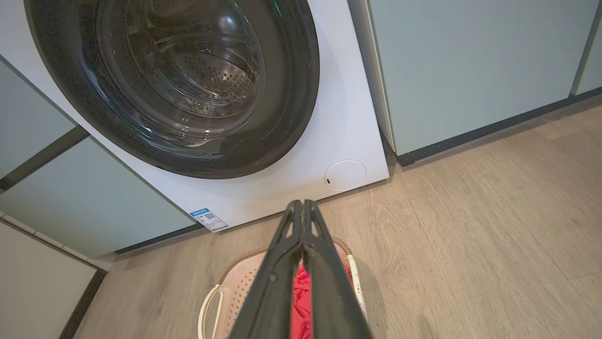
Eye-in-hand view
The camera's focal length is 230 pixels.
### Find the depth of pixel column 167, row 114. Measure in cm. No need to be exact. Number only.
51

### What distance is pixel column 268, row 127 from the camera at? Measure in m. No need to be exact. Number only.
0.50

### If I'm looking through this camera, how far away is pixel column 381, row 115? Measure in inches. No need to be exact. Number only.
21

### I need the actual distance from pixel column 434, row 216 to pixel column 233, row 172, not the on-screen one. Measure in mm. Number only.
492

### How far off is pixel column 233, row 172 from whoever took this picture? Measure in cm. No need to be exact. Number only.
56

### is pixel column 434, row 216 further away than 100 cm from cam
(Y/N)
N

